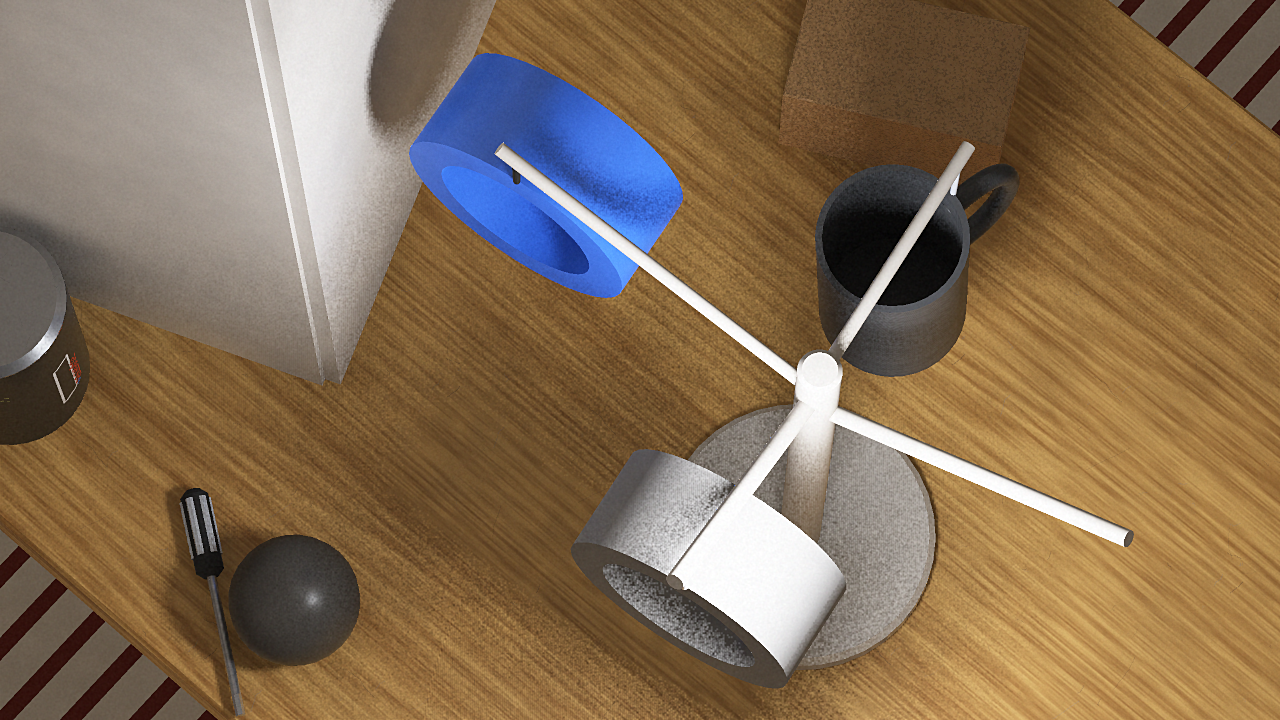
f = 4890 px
the ball at <294, 600> range from camera: 221 cm
the box at <901, 84> z distance from camera: 228 cm
viewer distance to the mug at <937, 254>: 220 cm
3D dist the mug at <937, 254> to the spot at pixel <169, 683>: 87 cm
